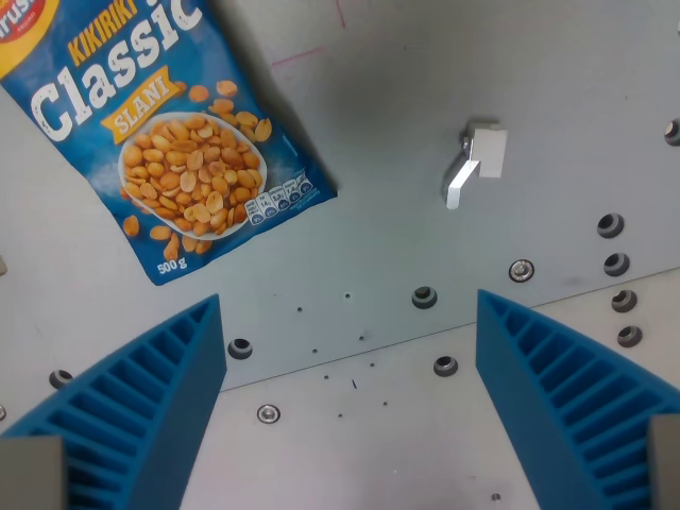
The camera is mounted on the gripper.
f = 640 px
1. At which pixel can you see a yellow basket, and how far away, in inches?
I don't see any yellow basket in this image.
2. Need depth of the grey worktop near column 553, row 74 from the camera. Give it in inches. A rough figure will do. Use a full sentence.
The distance from the camera to the grey worktop near column 553, row 74 comes out to 16 in.
